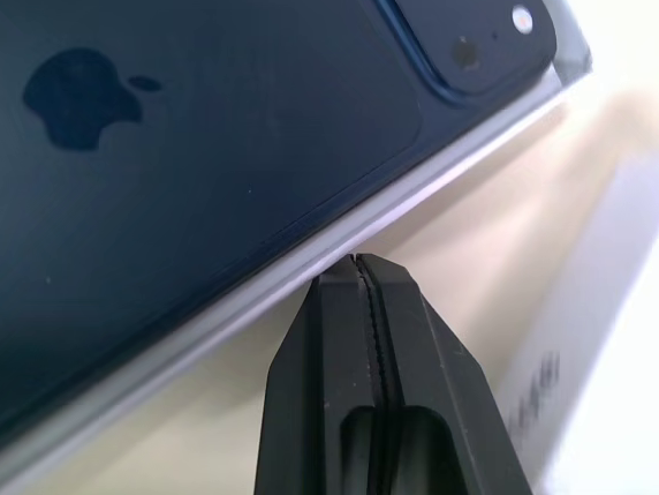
From where this photo was taken, how far away is the point at (7, 132) (centimeters)? A rough figure will do. Looks like 7 cm.
closest to cam between the point at (621, 172) and the point at (118, 369)? The point at (118, 369), I think.
Which is more close to camera, the point at (172, 246) or the point at (616, 107)? The point at (172, 246).
camera-to-point at (555, 181) minus camera-to-point at (189, 53) (centimeters)? A rough figure will do. Roughly 5 cm.
